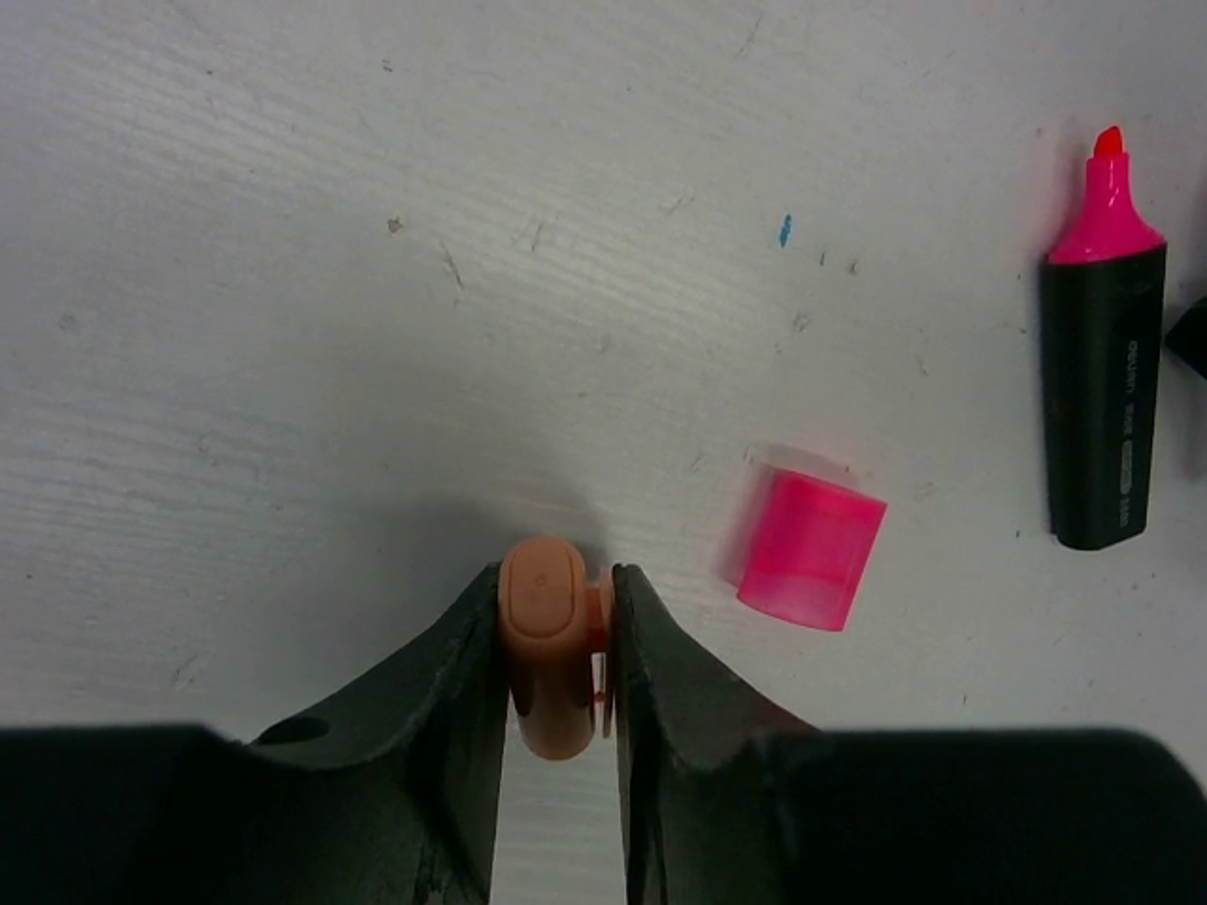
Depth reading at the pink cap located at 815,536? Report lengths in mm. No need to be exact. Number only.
154
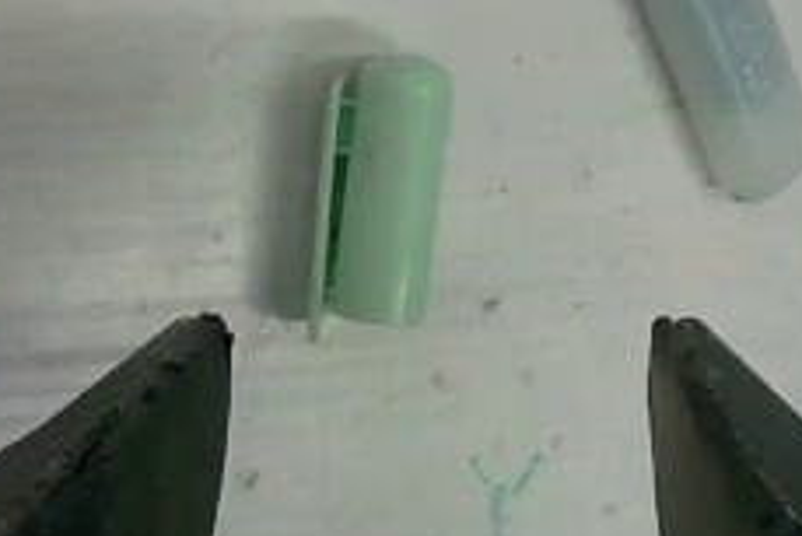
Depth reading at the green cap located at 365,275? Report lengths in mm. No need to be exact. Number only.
202
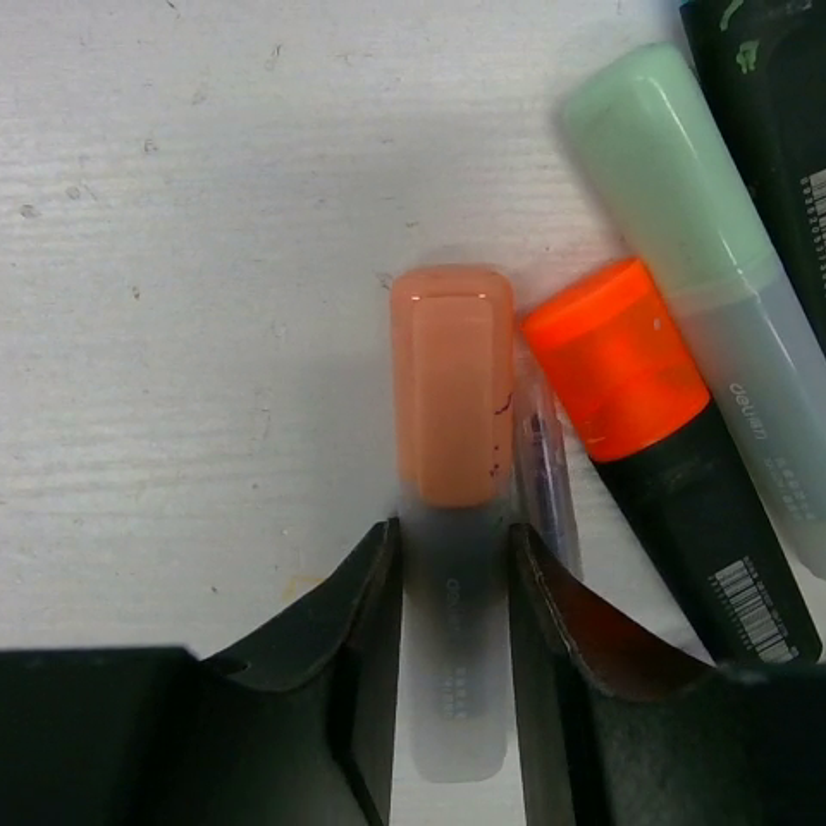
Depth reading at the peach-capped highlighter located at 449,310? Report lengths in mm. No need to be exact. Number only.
121
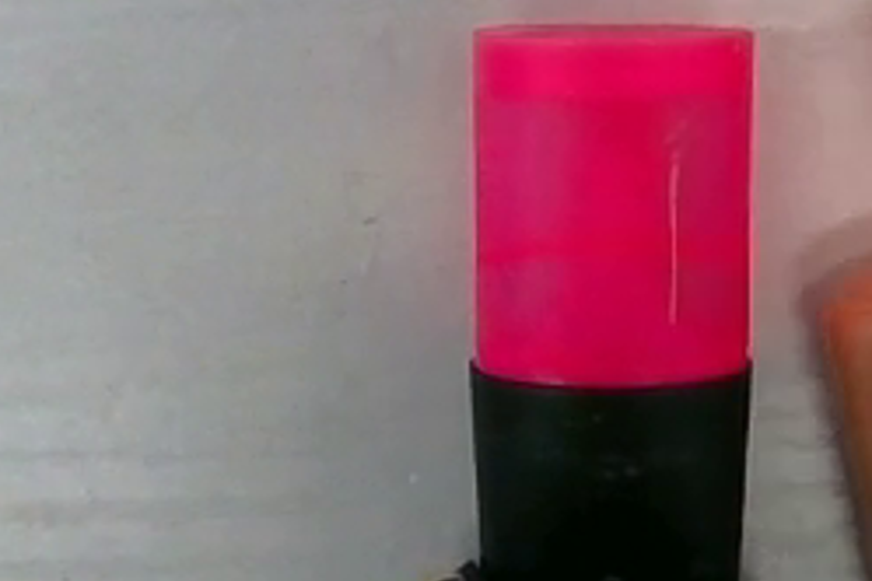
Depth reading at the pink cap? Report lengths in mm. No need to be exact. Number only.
120
